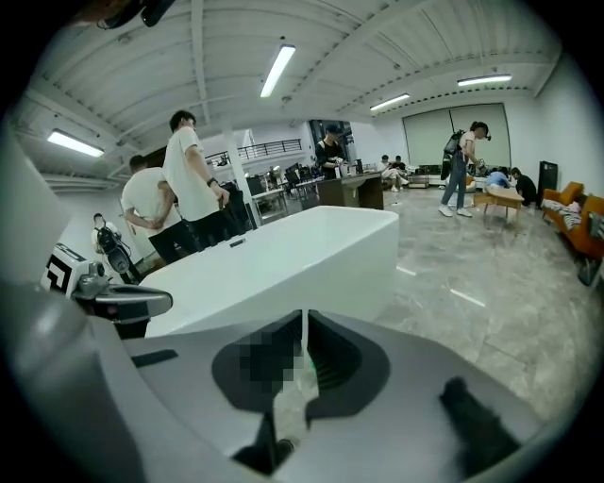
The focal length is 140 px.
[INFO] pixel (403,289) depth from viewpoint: 86.0 centimeters.
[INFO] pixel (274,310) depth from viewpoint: 38.6 centimeters.
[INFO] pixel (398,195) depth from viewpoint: 335.7 centimeters.
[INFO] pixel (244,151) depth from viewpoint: 687.0 centimeters.
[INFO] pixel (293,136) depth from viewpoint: 677.7 centimeters.
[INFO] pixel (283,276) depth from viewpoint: 38.6 centimeters.
